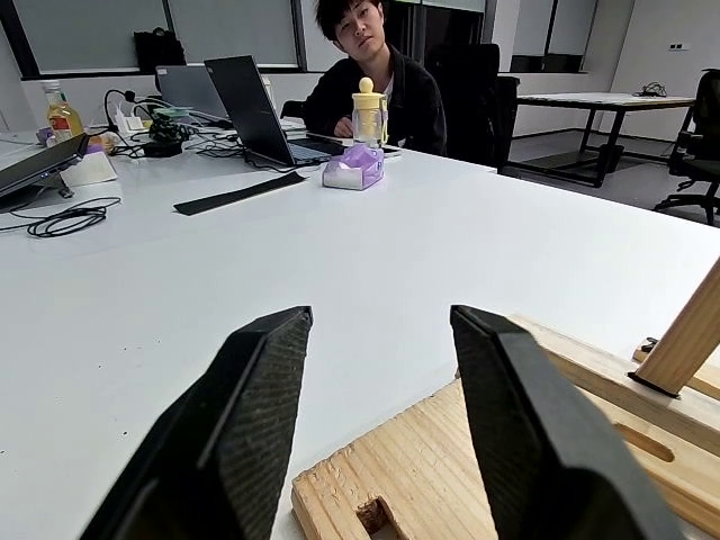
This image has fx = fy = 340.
Q: Taking depth into account, what's the distance between the point at (323,504) and the point at (90,329)? A rough figure will do.
A: 29 centimeters
Q: Please compute the straight-line distance between the point at (170,264) and the point at (487,204). A rough figure will do.
A: 50 centimeters
Q: If you measured straight from the point at (14,487) to the point at (181,231) with a ruler, what would you get? A rough figure will do.
A: 38 centimeters
Q: In this picture, how far from the camera is the point at (181,231)? A rough figure will do.
A: 50 centimeters
Q: Determine whether the point at (14,487) is positioned farther from the camera than the point at (487,204). (yes/no)
A: No
Q: Could you estimate how much farther the point at (323,504) is from the camera than the point at (250,424)? A rough figure will do.
A: 10 centimeters
Q: What's the distance from my viewpoint to the point at (90,329)? A rough figure will do.
A: 31 centimeters
Q: From this vantage point, how far off is the point at (170,264)? A rough figure will do.
A: 42 centimeters
